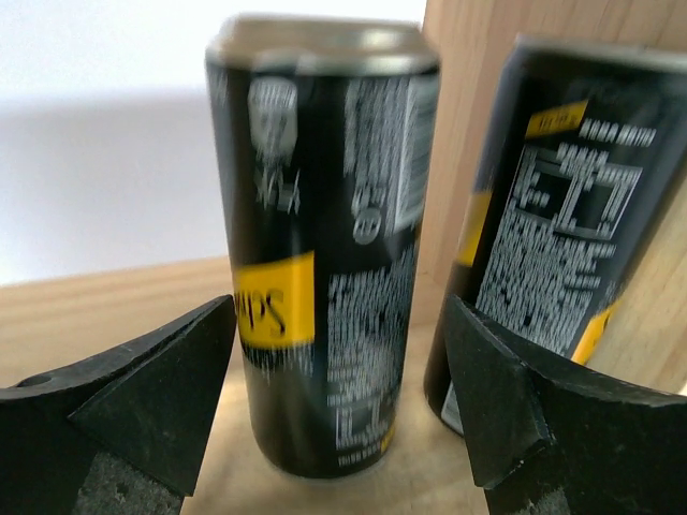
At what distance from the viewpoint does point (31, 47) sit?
0.285m

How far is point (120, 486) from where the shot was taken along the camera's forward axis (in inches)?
3.09

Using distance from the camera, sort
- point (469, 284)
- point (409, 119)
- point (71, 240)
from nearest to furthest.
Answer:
point (409, 119), point (469, 284), point (71, 240)

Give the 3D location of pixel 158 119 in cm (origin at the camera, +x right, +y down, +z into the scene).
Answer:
(-15.6, -10.9, 33.7)

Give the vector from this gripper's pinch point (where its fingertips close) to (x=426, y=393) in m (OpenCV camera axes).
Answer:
(0.038, 0.042, 0.037)

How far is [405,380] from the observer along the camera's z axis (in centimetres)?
19.9

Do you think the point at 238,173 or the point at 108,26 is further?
the point at 108,26

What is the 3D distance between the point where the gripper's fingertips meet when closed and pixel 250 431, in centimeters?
6.7

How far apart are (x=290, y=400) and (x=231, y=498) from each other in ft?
0.165

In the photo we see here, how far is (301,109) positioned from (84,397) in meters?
0.064

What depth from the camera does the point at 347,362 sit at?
0.120 m

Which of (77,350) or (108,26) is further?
(108,26)

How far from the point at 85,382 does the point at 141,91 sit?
0.315 meters

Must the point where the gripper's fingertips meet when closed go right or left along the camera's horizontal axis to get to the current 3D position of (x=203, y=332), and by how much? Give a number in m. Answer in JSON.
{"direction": "left", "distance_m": 0.037}

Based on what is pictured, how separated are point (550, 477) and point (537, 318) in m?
0.072

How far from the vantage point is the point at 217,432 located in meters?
0.168

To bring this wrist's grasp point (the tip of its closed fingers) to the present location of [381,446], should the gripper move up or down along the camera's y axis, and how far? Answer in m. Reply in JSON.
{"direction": "down", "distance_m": 0.052}

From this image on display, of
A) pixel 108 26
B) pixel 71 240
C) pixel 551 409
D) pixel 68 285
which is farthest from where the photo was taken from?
pixel 71 240

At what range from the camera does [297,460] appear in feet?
0.484

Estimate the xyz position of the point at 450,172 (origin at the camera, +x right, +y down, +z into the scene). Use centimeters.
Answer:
(5.5, -4.7, 23.7)

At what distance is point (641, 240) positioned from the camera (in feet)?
0.399

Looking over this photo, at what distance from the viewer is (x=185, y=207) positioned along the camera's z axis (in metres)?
0.385

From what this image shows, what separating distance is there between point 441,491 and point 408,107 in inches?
5.46

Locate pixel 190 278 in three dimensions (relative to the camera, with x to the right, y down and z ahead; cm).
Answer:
(-9.7, 1.4, 25.4)

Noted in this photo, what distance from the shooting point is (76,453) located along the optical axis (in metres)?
0.065

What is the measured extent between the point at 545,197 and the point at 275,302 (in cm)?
8.0

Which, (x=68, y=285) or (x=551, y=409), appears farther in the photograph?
(x=68, y=285)
